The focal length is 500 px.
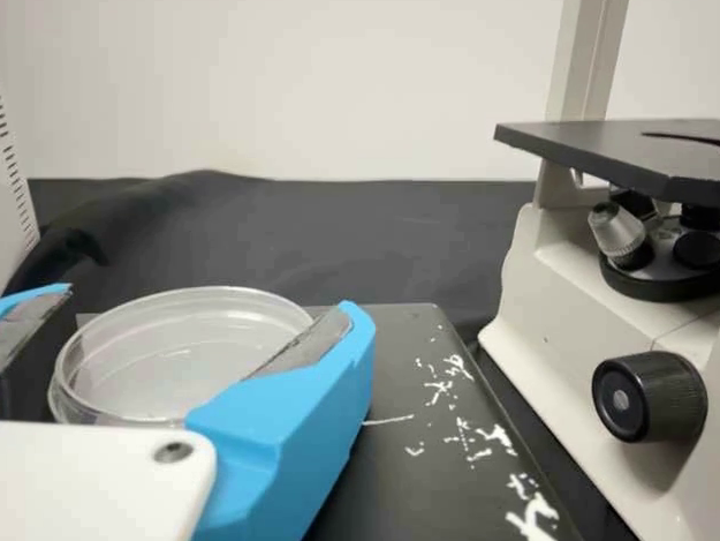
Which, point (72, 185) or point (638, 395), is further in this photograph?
point (72, 185)

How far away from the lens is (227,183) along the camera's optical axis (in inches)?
38.99

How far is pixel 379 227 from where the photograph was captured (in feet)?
2.50

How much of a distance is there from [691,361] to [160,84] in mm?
1073

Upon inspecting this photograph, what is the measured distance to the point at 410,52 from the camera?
101.7cm

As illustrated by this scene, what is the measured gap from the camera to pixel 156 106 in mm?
1066

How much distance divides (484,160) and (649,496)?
0.94 metres

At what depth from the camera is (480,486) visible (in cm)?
12.0

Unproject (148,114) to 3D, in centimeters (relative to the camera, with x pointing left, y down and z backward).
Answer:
(45.3, -33.3, -107.3)

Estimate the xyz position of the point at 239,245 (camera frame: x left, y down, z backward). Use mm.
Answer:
(168, -35, -694)

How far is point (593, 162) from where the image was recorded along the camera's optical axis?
0.828ft

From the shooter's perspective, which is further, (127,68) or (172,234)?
(127,68)

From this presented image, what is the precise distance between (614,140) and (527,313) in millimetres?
148

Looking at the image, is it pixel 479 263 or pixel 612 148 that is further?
pixel 479 263

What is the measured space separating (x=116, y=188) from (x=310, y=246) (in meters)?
0.58

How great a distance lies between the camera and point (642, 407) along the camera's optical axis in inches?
9.24

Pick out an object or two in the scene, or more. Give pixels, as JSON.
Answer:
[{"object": "petri dish", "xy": [163, 348]}]

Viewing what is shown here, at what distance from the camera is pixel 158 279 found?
578mm
